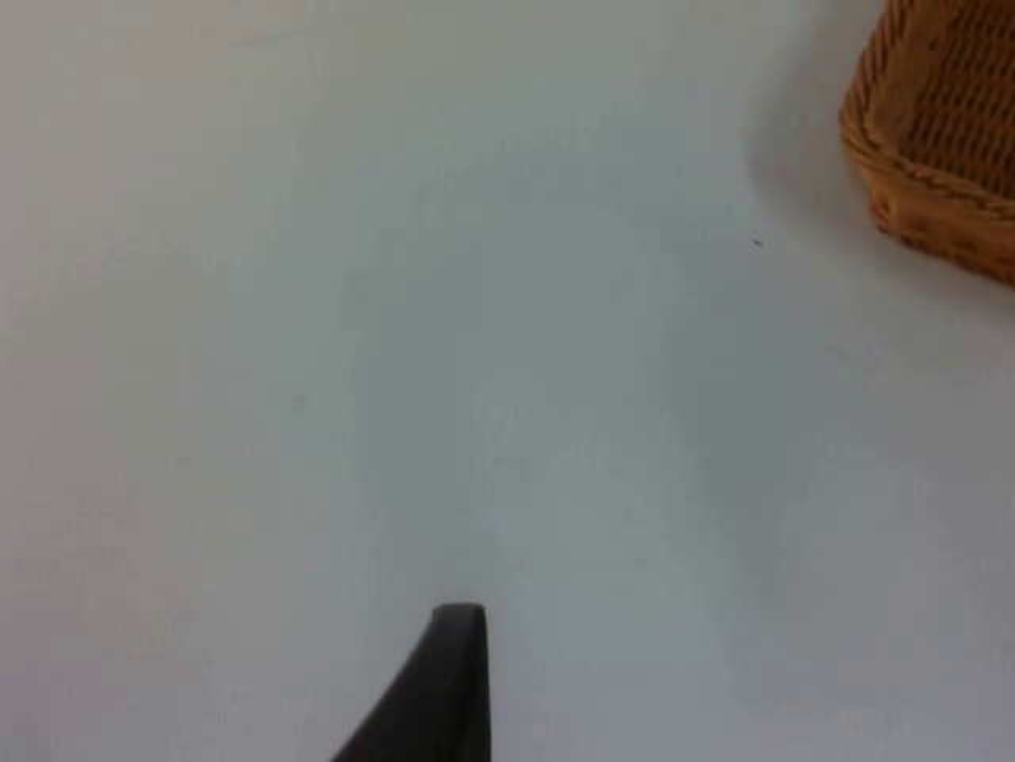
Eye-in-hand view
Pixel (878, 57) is 6.3 centimetres above the table.
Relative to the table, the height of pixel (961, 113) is 1.5 centimetres.
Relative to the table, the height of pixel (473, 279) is 0.0 centimetres.
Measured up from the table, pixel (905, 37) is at 6.0 centimetres.
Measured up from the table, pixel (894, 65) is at 6.2 centimetres.
